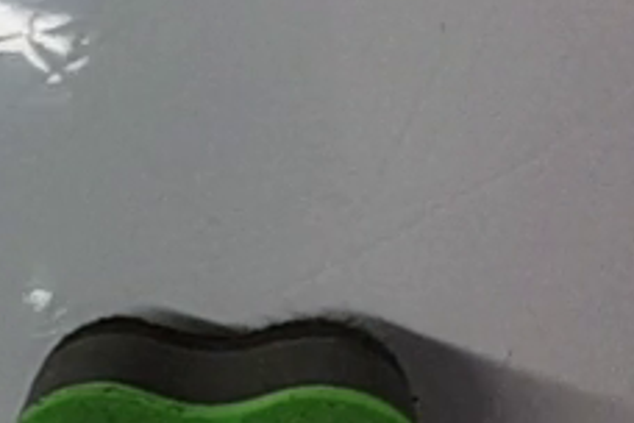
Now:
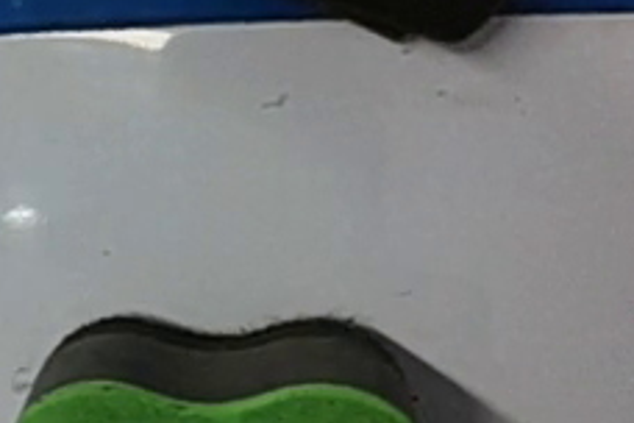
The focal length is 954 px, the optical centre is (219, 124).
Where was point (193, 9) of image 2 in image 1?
moved
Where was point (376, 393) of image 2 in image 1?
on the gripper
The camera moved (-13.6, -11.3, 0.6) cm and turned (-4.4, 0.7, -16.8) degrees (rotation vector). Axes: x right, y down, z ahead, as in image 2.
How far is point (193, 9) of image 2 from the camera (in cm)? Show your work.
Match in image 1: it moved, so can't triangulate
Depth by eye ≈ 9.6 cm
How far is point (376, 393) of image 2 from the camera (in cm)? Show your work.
Match in image 1: it moves with the camera, so can't triangulate
Depth by eye ≈ 8.0 cm
